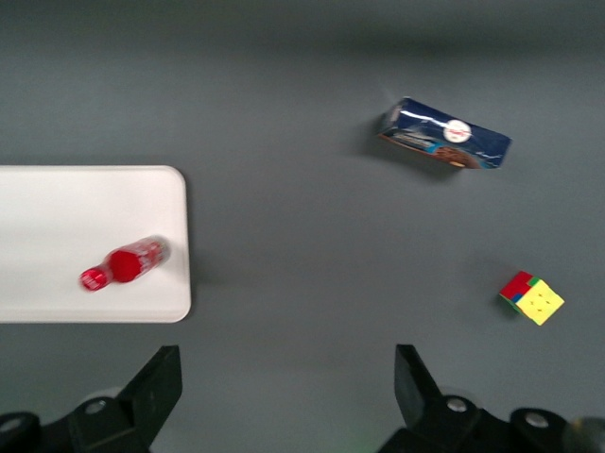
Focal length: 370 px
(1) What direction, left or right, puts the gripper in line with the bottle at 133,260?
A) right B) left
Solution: B) left
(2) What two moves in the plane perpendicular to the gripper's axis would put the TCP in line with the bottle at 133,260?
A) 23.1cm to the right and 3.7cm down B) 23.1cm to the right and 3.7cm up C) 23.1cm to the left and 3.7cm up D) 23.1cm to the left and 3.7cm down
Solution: D) 23.1cm to the left and 3.7cm down
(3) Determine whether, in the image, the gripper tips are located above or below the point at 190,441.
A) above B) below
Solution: A) above
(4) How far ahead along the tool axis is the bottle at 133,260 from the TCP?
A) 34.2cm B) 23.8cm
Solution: A) 34.2cm
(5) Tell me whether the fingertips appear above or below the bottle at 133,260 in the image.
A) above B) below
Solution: B) below
